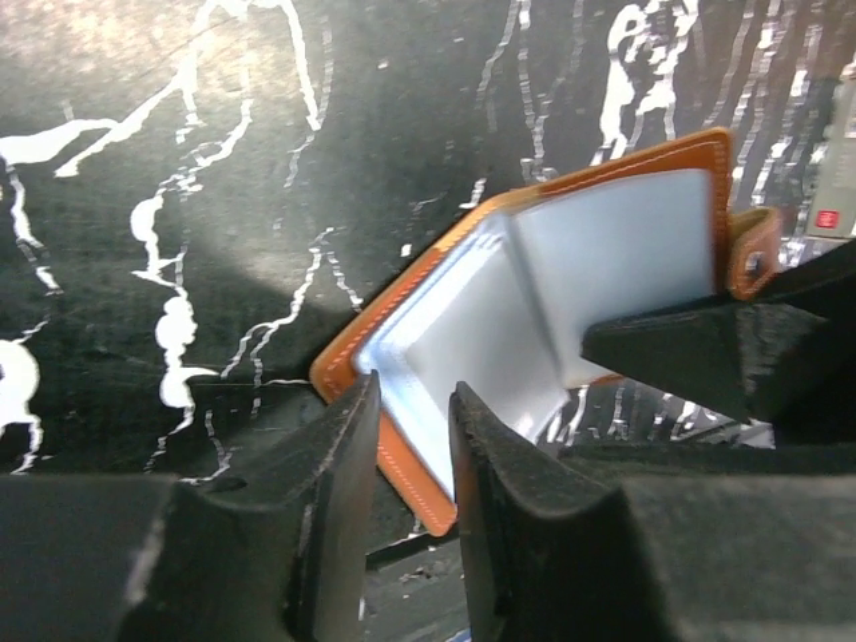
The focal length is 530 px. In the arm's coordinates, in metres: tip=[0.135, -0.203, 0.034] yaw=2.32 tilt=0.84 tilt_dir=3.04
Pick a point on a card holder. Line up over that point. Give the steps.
Card holder: pixel (634, 234)
Going straight down, the gripper lands at: (388, 377)
Error right in the picture ≈ 0.083 m
Error up in the picture ≈ 0.038 m
Picture right, in the arm's axes = (cos(yaw), sin(yaw)) = (cos(2.32), sin(2.32)) = (-0.681, 0.732)
Picture up, in the arm's axes = (-sin(yaw), cos(yaw)) = (-0.732, -0.681)
Move = error right · picture right + error up · picture up = 0.083 · (-0.681, 0.732) + 0.038 · (-0.732, -0.681) = (-0.084, 0.035) m
New position = tip + move = (0.135, -0.203) + (-0.084, 0.035) = (0.051, -0.168) m
Length of the move = √((-0.084)² + 0.035²) = 0.091 m
Lined up to begin with (within 0.02 m)? 0.091 ≥ 0.02, so no
